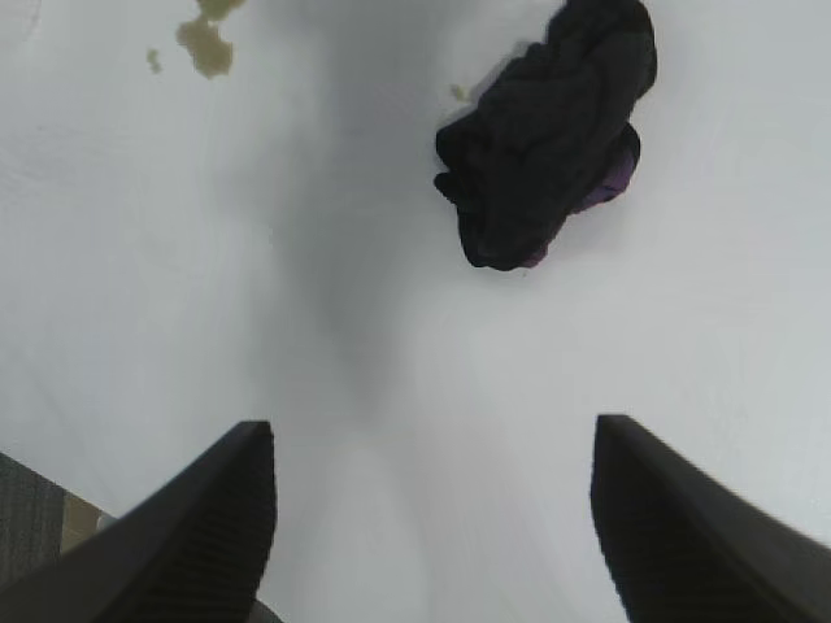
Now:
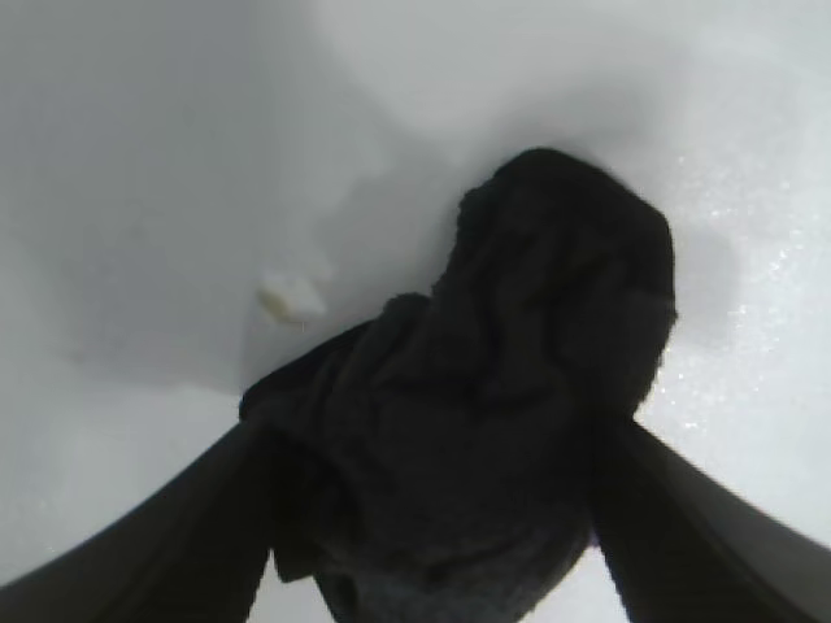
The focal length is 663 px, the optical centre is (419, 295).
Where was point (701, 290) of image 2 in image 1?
[680, 54]
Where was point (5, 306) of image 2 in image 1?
[316, 106]
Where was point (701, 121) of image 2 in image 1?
out of view
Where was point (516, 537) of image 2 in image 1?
[561, 133]
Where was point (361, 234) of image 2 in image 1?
[497, 45]
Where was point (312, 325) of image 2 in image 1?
[468, 99]
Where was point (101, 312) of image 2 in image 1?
[363, 104]
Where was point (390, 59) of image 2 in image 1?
out of view
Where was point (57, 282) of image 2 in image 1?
[343, 90]
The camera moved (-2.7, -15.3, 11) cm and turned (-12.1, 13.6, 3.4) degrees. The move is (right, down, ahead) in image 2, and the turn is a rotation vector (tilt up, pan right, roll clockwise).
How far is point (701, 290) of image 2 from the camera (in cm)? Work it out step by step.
Same point in image 1: (680, 54)
Lens distortion: small
With the camera's turn undone = (680, 54) rotated by (12.1, -13.6, -3.4) degrees = (509, -111)
Parallax in y = -111 - 290 = -401 px
Pixels from centre = -111 - 295 = -406 px
Depth = (focal length * move down - pixels from centre * move ahead) / parallax = (663 * (-15.3) - (-406) * 11) / (-401) = (-10143.9 - (-4466)) / (-401) = -5677.9 / (-401) = 14.2 cm
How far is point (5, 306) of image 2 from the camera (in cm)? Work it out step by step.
Same point in image 1: (316, 106)
Lens distortion: small
With the camera's turn undone = (316, 106) rotated by (12.1, -13.6, -3.4) degrees = (108, -67)
Parallax in y = -67 - 306 = -373 px
Pixels from centre = -67 - 295 = -362 px
Depth = (focal length * move down - pixels from centre * move ahead) / parallax = (663 * (-15.3) - (-362) * 11) / (-373) = (-10143.9 - (-3982)) / (-373) = -6161.9 / (-373) = 16.5 cm
